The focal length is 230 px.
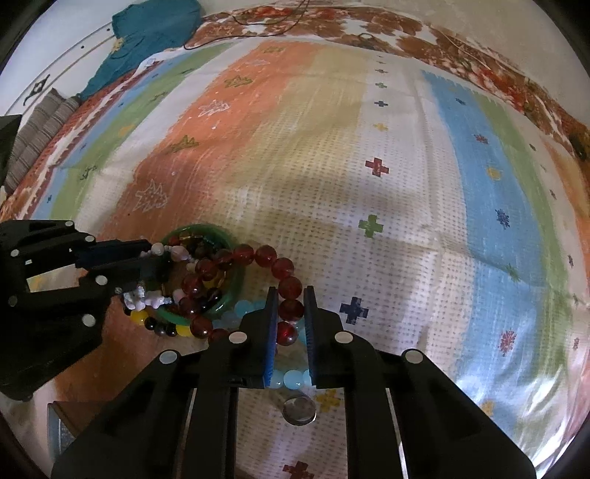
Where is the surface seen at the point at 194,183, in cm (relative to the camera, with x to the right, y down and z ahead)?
(-8.5, -4.9, 17.6)

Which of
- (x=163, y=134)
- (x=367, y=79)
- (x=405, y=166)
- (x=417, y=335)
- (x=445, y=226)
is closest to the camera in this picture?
(x=417, y=335)

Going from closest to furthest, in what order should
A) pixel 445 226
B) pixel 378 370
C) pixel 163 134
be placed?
pixel 378 370
pixel 445 226
pixel 163 134

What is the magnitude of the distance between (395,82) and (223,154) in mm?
266

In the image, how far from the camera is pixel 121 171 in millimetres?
190

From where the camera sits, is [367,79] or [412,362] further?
[367,79]

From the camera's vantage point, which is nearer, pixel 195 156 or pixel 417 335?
pixel 417 335

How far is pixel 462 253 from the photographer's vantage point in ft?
0.443

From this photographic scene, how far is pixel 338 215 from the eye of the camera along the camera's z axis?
0.499ft

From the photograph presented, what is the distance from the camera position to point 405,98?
22.4 centimetres

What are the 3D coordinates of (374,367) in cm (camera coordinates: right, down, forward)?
(2.6, 4.1, 6.2)

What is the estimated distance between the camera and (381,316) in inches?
4.86

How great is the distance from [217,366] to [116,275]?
8.7 cm

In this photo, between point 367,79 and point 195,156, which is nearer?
point 195,156

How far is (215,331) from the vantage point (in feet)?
0.367

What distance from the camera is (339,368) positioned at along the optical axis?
0.067m

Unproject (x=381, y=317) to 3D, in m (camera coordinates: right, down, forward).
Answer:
(0.052, 0.046, 0.123)

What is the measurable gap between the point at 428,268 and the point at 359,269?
1.94 inches

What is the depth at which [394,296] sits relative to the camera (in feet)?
0.417

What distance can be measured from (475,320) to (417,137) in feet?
0.577

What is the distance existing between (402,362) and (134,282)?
14.1 cm

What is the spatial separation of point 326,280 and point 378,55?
0.439m

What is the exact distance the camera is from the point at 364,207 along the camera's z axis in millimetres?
154
